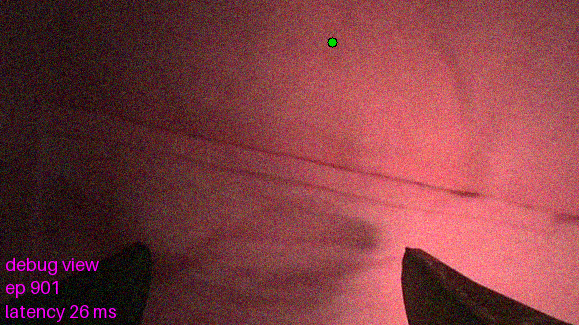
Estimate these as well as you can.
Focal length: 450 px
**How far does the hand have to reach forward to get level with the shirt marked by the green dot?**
4.7 cm

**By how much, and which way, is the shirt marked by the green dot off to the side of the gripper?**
1.9 cm to the right

